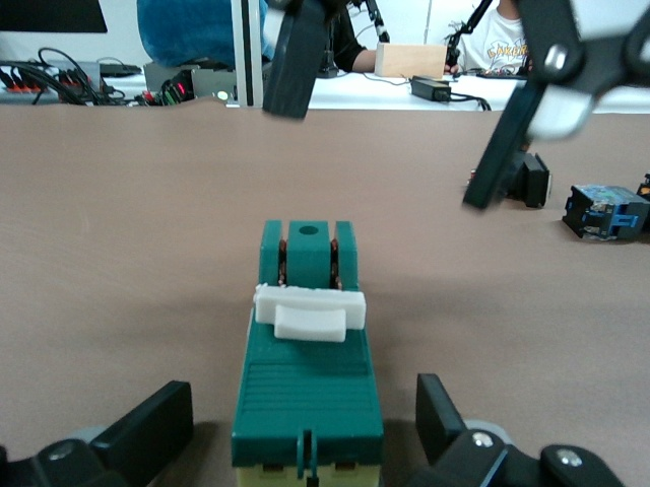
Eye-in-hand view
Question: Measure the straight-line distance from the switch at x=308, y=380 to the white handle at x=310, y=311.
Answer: About 22 mm, straight-line.

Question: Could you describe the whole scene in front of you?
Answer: A green device with a white handle sits on a brown tabletop between two black gripper fingers. Another black gripper reaches in from the top, and small dark parts lie on the right. In the background are cables, a wooden block and people at a white desk.

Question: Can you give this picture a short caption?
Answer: Green device with white handle on a table

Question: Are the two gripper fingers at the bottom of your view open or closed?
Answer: Open

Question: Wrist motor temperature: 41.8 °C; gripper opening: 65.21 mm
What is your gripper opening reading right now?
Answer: 65.21 mm

